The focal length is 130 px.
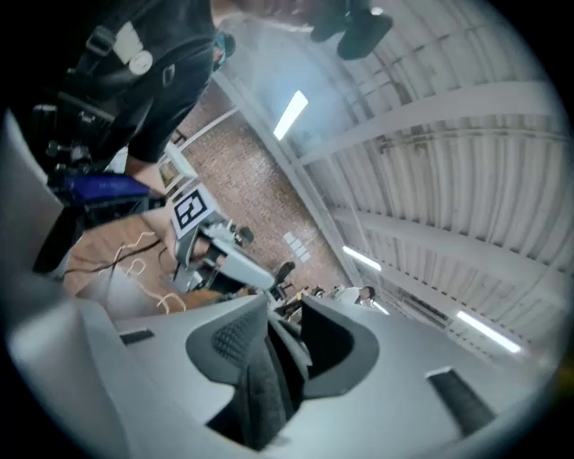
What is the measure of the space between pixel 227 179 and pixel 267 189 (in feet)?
3.356

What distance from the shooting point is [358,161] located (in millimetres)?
1915

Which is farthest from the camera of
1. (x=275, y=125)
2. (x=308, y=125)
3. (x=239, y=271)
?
(x=275, y=125)

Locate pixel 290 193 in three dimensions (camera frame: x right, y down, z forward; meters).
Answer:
(0.131, -0.958, 3.585)

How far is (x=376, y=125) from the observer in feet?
3.326

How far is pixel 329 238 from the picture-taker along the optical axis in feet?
13.379

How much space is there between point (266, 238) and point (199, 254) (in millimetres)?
3490

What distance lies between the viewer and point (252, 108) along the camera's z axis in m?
2.456

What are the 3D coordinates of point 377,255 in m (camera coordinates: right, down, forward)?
(2.449, 0.704, 3.185)

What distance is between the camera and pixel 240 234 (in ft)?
10.683

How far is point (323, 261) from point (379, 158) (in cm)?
358.7

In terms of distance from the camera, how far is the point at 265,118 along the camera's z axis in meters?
2.499

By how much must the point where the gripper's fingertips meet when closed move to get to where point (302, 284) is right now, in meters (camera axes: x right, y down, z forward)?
(0.596, 1.841, 4.267)

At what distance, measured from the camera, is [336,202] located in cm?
343.8

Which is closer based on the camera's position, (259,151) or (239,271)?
(239,271)

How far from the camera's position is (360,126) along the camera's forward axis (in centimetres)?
120.8

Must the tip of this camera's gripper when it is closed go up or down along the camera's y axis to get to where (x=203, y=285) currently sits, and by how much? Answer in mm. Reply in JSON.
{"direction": "down", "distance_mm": 36}

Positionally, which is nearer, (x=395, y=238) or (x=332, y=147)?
(x=332, y=147)

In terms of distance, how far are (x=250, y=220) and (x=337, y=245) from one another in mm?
2771

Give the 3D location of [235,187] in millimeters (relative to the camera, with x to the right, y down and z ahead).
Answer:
(-1207, -992, 3109)

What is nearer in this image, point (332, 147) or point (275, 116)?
point (332, 147)

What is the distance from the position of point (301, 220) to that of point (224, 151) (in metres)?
2.713

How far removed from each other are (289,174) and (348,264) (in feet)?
11.382

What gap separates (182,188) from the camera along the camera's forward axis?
82.57 inches

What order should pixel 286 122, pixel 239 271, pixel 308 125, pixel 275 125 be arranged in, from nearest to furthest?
pixel 239 271 < pixel 286 122 < pixel 308 125 < pixel 275 125

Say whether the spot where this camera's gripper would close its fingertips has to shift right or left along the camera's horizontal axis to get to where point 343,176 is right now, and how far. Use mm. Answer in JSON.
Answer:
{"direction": "right", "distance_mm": 1168}

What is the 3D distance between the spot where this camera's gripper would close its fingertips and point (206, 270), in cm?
13.9
